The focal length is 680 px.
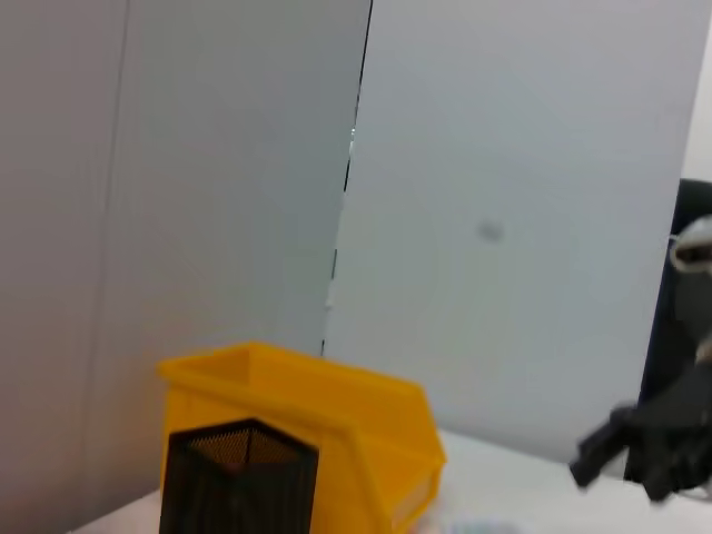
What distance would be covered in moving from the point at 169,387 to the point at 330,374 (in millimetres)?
149

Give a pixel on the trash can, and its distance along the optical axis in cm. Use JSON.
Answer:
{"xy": [302, 412], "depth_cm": 49.6}

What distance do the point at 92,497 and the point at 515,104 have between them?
622mm

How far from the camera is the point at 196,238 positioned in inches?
24.86

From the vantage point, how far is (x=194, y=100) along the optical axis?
59.8cm

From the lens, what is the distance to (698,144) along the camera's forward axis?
2173 millimetres

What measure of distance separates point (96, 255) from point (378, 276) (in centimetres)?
42.6

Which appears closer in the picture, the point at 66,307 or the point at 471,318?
the point at 66,307

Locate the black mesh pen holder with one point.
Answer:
(234, 484)

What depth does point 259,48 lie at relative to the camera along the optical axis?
2.199ft

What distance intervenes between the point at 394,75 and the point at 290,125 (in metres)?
0.188

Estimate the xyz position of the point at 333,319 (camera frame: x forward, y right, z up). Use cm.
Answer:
(90.4, -2.1, -6.7)

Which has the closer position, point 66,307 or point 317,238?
point 66,307

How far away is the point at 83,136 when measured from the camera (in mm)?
499

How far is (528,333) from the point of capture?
83.5 cm

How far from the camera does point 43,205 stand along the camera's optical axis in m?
0.479

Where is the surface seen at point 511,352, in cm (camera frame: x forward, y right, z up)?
(84.3, 20.2, -10.2)

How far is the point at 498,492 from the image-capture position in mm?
691

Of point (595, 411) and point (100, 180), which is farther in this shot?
point (595, 411)
